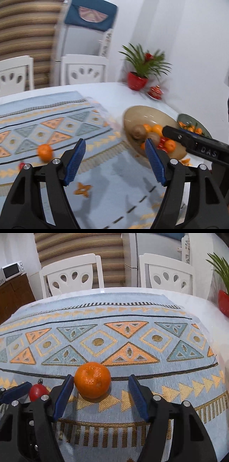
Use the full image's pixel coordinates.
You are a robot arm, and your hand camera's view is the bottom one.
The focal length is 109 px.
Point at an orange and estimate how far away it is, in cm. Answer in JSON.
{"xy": [92, 379], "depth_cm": 10.7}
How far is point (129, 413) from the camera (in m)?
0.10
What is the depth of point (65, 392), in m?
0.09
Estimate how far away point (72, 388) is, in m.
0.11
